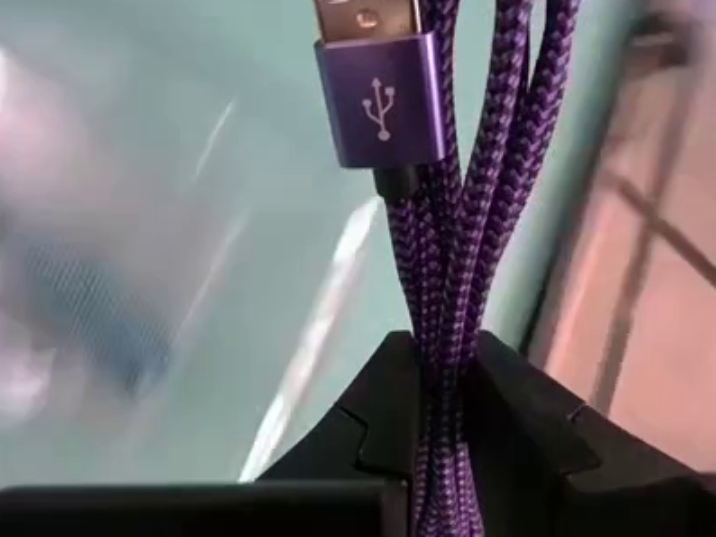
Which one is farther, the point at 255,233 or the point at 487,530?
the point at 255,233

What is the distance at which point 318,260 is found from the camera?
32.4cm

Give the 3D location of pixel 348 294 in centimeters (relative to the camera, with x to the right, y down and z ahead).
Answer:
(-0.5, 1.5, 33.3)

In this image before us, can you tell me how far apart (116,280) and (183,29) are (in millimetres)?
131

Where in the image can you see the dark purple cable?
(451, 143)

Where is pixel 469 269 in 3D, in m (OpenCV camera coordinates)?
(0.017, 0.000, 0.086)

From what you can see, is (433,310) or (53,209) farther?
(53,209)

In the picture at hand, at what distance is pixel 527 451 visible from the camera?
6.4 cm

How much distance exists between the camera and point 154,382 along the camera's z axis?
0.278 meters

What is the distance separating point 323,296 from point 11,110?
170mm

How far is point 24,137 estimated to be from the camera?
26.0cm

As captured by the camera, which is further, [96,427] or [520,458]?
[96,427]

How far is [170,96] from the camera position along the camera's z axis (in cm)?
29.1

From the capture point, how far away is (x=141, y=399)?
0.276m

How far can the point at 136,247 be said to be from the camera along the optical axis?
0.916 ft

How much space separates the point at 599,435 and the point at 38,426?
0.843 feet

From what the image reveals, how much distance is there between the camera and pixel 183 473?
0.928ft

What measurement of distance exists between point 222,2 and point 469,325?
0.280 meters
